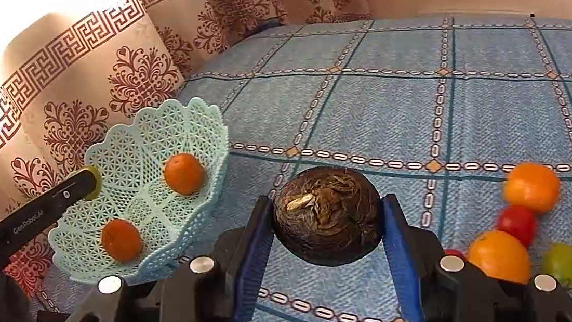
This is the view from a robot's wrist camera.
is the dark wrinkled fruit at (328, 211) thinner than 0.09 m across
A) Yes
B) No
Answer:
A
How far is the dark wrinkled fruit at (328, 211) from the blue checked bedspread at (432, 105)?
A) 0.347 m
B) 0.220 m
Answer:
B
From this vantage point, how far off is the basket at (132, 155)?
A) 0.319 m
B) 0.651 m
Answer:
A
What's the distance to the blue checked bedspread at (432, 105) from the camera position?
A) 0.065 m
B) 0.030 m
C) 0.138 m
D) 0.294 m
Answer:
D
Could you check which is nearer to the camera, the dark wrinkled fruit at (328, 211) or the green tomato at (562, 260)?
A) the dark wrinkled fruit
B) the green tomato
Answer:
A
